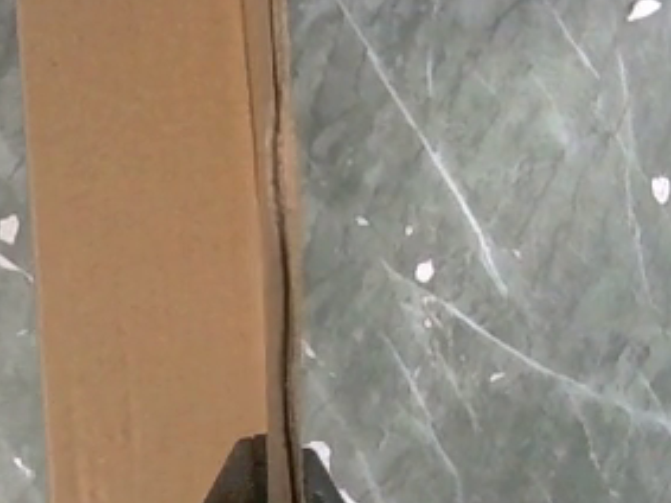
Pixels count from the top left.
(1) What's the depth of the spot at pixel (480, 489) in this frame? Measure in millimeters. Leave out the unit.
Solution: 328
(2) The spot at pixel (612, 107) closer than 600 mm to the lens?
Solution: yes
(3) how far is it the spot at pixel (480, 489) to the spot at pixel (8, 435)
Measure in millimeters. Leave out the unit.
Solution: 164
